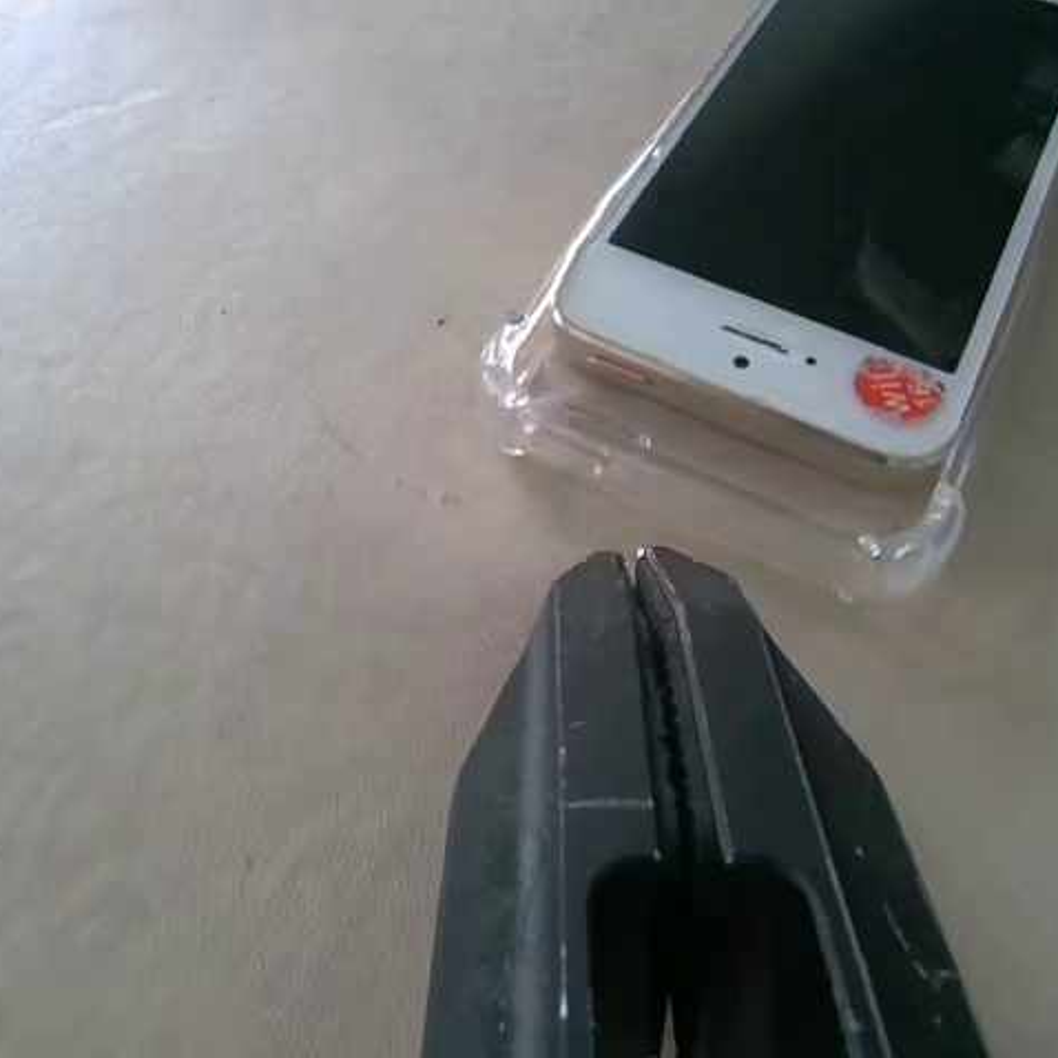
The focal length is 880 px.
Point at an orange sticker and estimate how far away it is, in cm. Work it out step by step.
Location: (897, 392)
Edge pixels: (855, 377), (936, 406)
Apparent span = sqrt((936 - 855)^2 + (406 - 377)^2) = 86 px
Real span: about 1.0 cm
Distance = focal length * real span / apparent span = 880 * 1.0 / 86 = 10.2 cm
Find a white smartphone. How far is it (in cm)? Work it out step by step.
Location: (808, 255)
Edge pixels: (676, 122), (1028, 249)
Apparent span = sqrt((1028 - 676)^2 + (249 - 122)^2) = 374 px
Real span: about 5.5 cm
Distance = focal length * real span / apparent span = 880 * 5.5 / 374 = 12.9 cm
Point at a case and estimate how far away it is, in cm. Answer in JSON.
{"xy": [868, 536], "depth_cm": 10.7}
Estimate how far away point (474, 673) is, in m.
0.096
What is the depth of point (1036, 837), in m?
0.088
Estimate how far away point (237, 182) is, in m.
0.141
